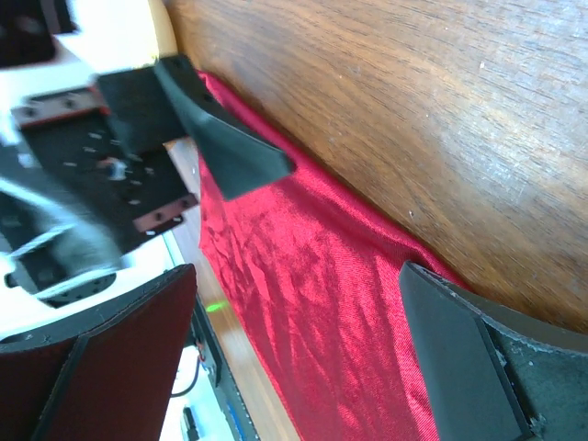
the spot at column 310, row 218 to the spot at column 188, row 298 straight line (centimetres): 9
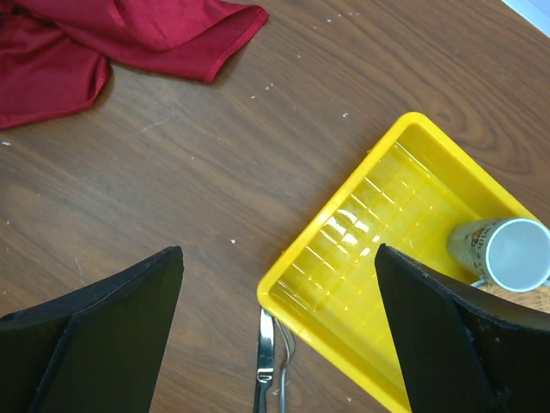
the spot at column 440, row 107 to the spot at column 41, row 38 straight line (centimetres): 45
